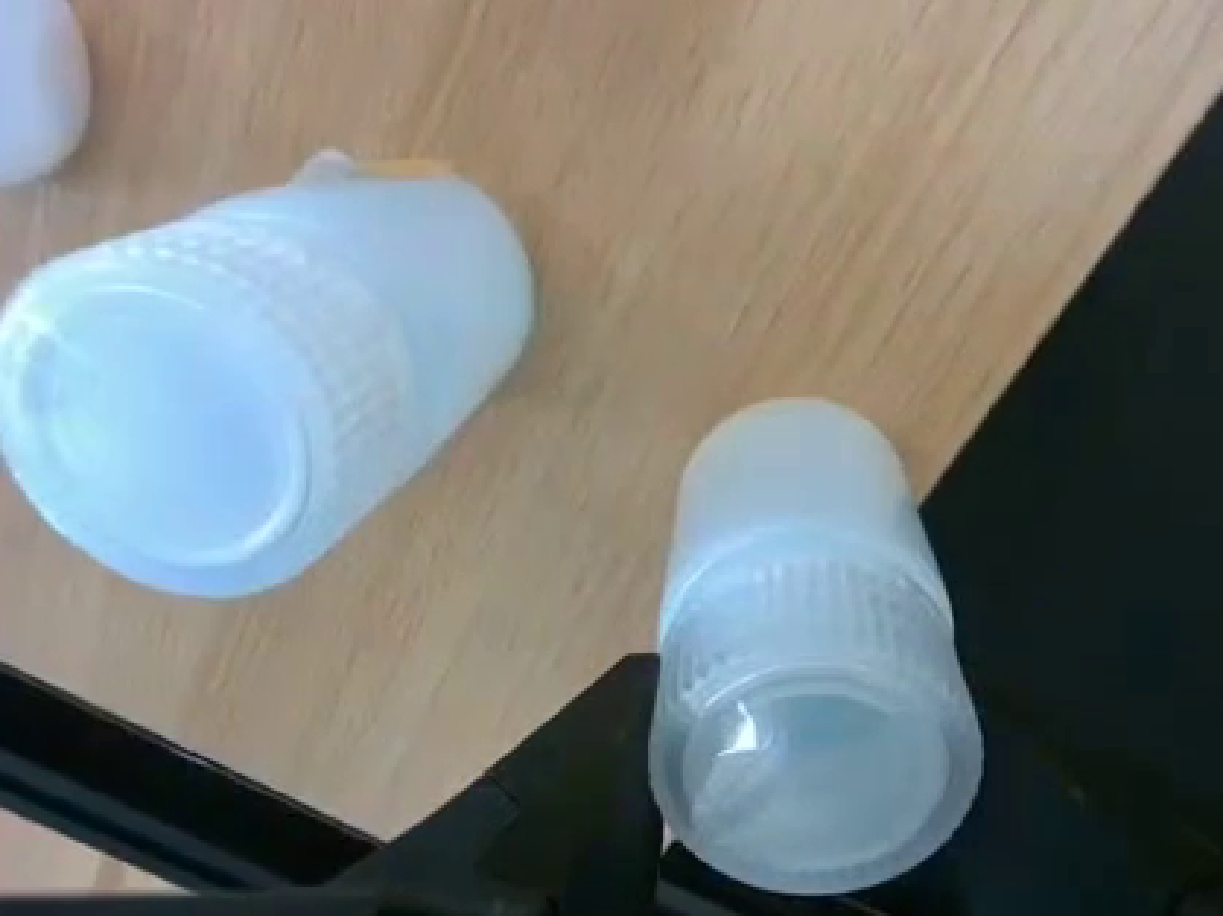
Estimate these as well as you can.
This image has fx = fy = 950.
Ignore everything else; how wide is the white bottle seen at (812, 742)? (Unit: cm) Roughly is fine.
3 centimeters.
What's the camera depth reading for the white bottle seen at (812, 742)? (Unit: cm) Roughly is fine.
9 centimeters.
